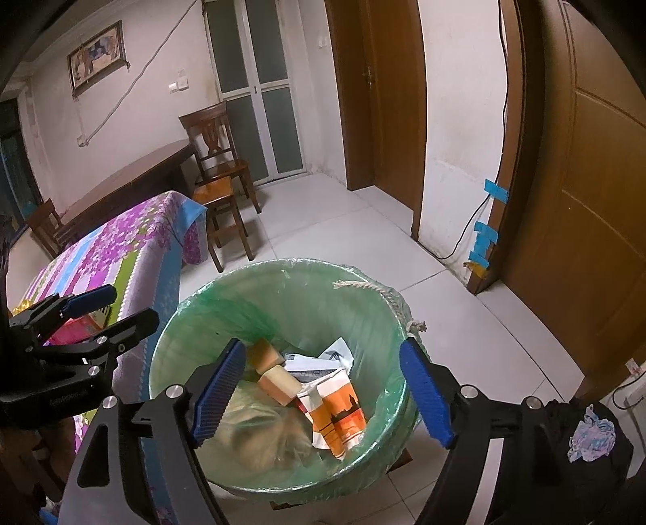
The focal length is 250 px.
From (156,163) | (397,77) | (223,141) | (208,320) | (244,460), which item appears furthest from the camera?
(223,141)

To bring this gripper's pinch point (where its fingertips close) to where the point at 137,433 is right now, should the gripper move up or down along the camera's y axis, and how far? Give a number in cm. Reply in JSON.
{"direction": "down", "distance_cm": 2.0}

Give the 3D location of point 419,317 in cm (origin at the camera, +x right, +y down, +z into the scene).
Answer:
(43.0, 18.8, 103.3)

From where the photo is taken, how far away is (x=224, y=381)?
8.6 centimetres

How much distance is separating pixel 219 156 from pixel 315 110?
0.986m

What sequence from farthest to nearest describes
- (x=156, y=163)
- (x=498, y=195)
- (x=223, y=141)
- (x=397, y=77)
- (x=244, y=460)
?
(x=223, y=141) → (x=397, y=77) → (x=156, y=163) → (x=498, y=195) → (x=244, y=460)

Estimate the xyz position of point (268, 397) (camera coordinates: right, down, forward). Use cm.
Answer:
(-7.0, 15.9, 28.8)

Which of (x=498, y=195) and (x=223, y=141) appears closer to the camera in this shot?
(x=498, y=195)

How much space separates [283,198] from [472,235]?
156.3 cm

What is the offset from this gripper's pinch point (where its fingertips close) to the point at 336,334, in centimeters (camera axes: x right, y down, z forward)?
(1.7, 4.0, 18.1)

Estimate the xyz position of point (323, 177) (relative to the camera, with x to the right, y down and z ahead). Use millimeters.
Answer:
(10, -968, 2321)

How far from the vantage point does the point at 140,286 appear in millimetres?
297

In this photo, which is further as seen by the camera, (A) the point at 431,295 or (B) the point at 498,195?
(A) the point at 431,295

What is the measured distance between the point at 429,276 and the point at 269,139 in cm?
190.7

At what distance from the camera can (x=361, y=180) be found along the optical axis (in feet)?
6.506

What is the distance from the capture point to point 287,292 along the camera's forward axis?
298 mm

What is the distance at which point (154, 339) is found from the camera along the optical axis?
0.905 ft

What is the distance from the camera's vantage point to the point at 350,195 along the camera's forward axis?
194.7 centimetres

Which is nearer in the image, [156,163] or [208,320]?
[208,320]

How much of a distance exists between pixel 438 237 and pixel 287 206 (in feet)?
3.985

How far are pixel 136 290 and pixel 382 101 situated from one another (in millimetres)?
1805

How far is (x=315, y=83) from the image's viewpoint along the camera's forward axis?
1.712 m

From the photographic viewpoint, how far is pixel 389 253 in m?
1.366

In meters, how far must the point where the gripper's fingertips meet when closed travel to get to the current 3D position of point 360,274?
0.135

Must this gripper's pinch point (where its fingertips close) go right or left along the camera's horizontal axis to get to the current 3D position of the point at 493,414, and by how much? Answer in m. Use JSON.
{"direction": "right", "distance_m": 0.055}

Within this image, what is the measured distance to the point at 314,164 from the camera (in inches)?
93.71

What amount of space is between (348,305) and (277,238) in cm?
141.3
